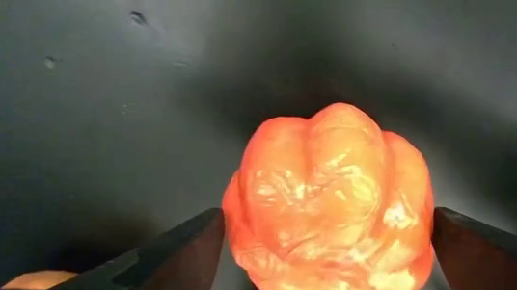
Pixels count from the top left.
Work out how far the gripper fingertips are from the ribbed red fruit seen at (331, 222). I need it in cm. Reply in plain English.

My estimate: 2.1 cm.

